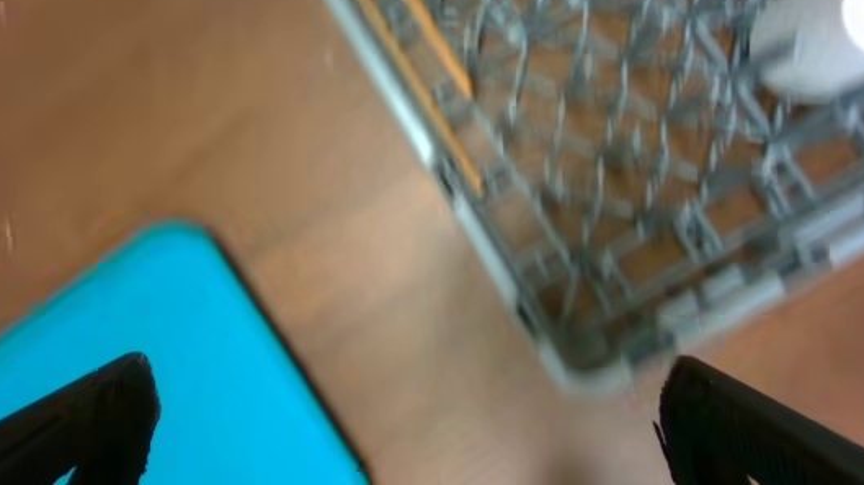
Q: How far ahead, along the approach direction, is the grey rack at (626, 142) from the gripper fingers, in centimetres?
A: 30 centimetres
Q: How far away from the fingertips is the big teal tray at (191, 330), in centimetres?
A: 40 centimetres
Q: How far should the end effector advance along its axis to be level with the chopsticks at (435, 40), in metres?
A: 0.33 metres
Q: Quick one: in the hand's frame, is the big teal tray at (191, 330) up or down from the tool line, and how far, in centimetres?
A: down by 22 centimetres
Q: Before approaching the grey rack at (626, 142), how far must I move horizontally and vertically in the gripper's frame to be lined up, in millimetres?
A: right by 162 millimetres and down by 62 millimetres
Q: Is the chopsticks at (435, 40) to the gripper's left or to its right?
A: right
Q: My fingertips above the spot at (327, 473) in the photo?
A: yes
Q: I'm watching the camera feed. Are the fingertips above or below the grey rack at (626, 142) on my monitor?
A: below
